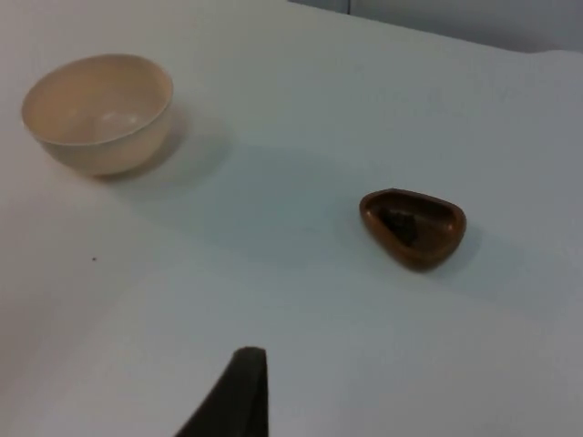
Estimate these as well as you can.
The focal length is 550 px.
Width-wise, the bowl at column 97, row 109 comes in at 13.3cm.
